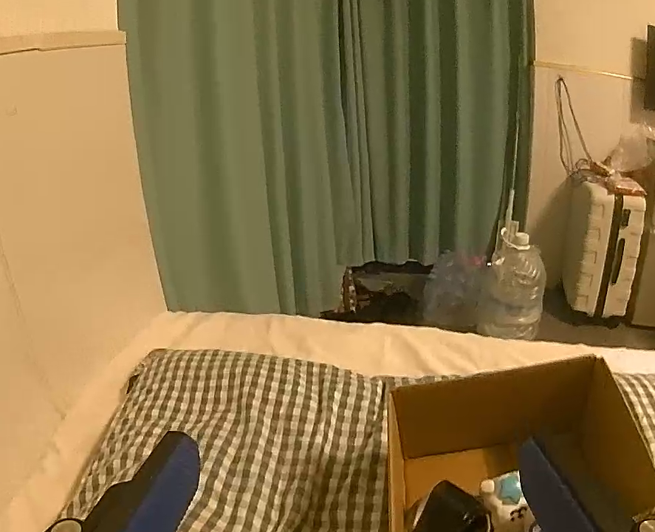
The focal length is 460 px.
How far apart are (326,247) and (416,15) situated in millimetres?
1162

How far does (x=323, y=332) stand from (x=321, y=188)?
1084mm

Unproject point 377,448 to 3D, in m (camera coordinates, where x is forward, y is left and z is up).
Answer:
(0.456, -0.052, -0.195)

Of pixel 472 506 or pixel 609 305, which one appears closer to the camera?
pixel 472 506

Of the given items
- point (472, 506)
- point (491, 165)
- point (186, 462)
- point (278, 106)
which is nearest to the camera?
point (186, 462)

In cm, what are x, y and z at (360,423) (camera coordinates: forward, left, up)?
(49.9, -3.7, -18.1)

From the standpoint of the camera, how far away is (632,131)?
68.22 inches

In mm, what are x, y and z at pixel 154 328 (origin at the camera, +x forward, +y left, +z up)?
(796, 323, -110)

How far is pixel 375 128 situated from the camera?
2080 mm

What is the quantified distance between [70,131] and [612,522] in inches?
28.80

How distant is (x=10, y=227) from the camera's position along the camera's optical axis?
0.488 metres

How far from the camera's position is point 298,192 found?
1.610 metres

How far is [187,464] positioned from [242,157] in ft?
3.836

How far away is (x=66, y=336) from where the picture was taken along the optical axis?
59.7 centimetres

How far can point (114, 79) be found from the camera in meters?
0.666

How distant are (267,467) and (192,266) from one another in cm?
75.3

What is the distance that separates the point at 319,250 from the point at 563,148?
1.259 meters

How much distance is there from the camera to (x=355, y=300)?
2.085m

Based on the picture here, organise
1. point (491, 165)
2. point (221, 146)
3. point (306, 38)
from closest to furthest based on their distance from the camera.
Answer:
point (221, 146) → point (306, 38) → point (491, 165)

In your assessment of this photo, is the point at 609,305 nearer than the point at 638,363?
No

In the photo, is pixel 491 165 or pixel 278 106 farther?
pixel 491 165

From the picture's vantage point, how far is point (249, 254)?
1.270 meters

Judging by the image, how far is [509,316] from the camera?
64.06 inches
